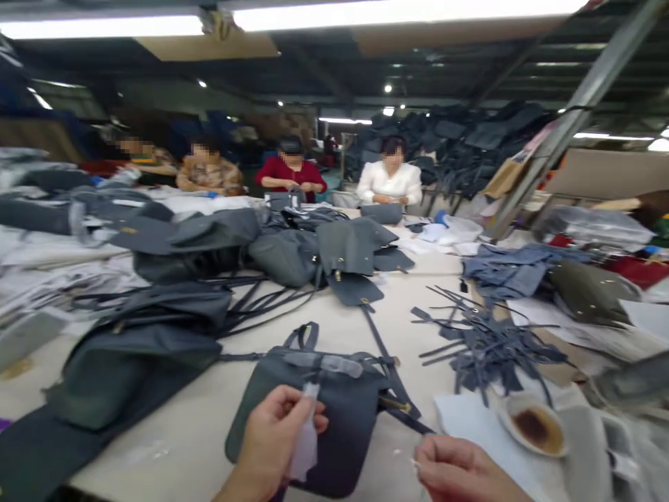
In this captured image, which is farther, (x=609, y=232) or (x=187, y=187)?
(x=187, y=187)

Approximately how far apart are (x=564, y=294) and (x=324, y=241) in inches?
34.16

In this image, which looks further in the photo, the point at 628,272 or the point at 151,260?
the point at 628,272

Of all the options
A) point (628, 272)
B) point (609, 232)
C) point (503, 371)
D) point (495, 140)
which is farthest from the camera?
point (495, 140)

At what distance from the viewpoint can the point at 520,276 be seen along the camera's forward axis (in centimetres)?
80.8

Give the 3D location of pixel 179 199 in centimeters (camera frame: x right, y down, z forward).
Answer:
(-107.4, -47.5, 158.4)

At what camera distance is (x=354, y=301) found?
0.762m

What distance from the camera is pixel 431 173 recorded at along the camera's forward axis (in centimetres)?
210.5

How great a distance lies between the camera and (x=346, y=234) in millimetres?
784

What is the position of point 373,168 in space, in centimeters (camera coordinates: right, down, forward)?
(29.0, -78.7, 155.8)

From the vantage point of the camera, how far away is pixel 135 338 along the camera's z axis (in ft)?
1.587

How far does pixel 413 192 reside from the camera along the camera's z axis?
1563 mm

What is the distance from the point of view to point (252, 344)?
68.1cm

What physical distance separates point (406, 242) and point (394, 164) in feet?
2.471

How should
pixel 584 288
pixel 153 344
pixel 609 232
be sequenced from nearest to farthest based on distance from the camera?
pixel 153 344
pixel 584 288
pixel 609 232

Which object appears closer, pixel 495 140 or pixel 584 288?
pixel 584 288

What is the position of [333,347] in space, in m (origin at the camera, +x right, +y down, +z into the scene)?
(0.000, 0.363, 0.624)

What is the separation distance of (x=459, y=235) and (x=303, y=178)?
1273 mm

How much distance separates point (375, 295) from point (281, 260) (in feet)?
1.235

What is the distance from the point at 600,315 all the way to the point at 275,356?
913mm

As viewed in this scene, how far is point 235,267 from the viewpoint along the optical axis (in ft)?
2.882

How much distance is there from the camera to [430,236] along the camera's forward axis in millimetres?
1230

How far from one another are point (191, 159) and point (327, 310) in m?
1.788
